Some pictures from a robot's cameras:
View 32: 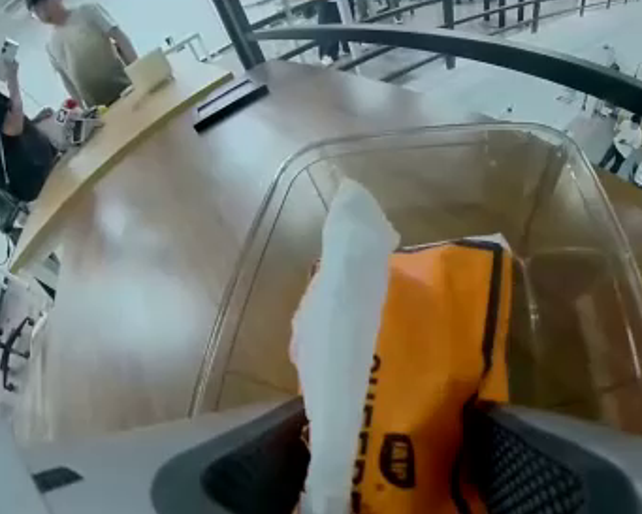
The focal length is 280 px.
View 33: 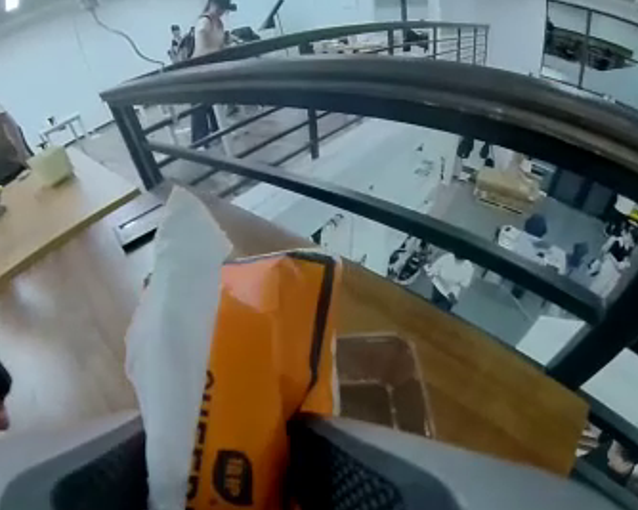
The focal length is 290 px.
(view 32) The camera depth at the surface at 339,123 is 0.354 m.
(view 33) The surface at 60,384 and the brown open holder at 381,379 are 0.474 m apart.
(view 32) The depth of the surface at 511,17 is 2.161 m.
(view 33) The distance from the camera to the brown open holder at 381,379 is 0.326 m.
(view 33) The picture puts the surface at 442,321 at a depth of 0.402 m.
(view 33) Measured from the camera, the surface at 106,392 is 0.307 m away.
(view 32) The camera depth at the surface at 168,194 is 0.421 m.
